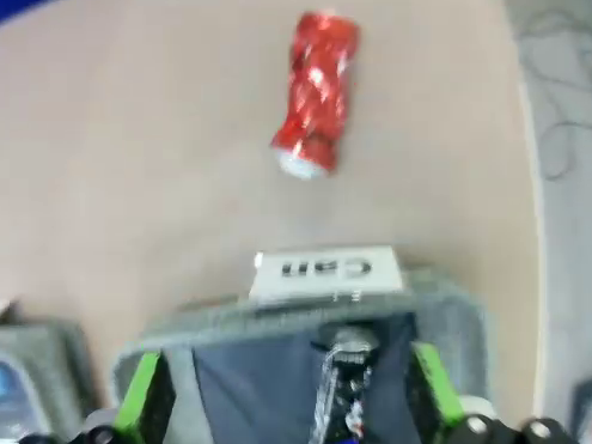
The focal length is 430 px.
estimated depth of the spot at (489, 17)	35 centimeters
the spot at (226, 414) z distance from camera	37 centimeters
measured distance the spot at (286, 347) to the spot at (556, 165)	116 centimeters
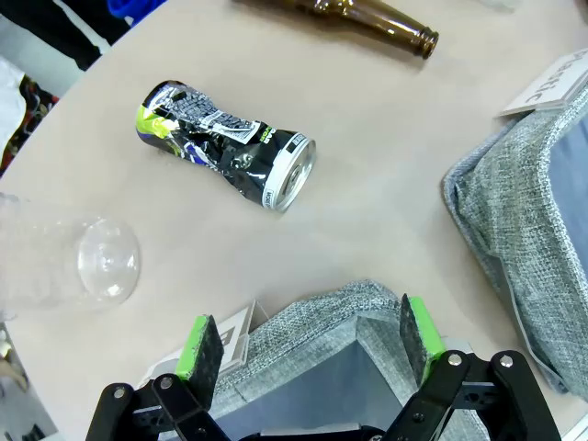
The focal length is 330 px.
estimated depth of the spot at (73, 360)	27 centimeters
the spot at (287, 281) z distance from camera	24 centimeters
measured distance the spot at (354, 352) to the spot at (73, 360)	27 centimeters
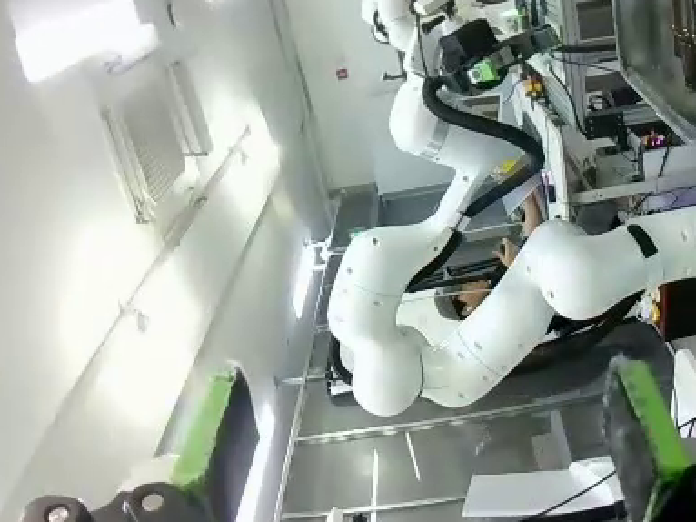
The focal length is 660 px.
estimated depth of the spot at (162, 137)	307 centimeters
the spot at (297, 155) z distance from camera	518 centimeters
measured distance the spot at (75, 268) to the spot at (268, 515)	171 centimeters
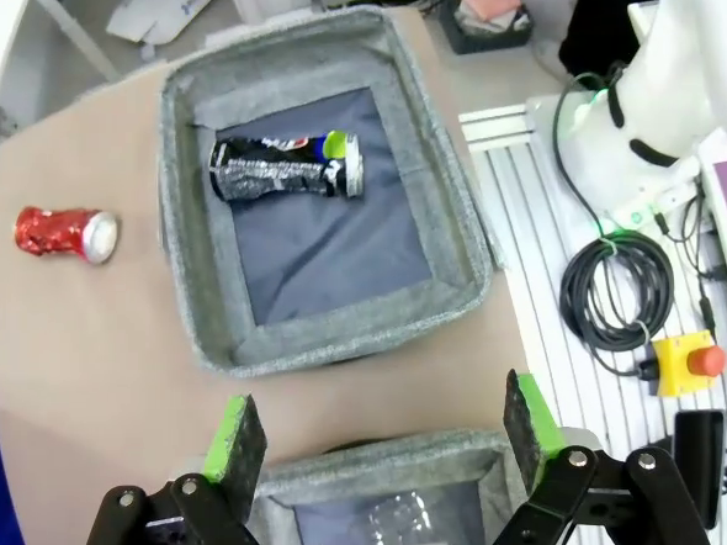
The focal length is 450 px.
estimated depth of the spot at (101, 27)	156 centimeters
the spot at (251, 475) z distance from camera	12 centimeters
measured distance the spot at (69, 4) to the spot at (84, 479)	236 centimeters
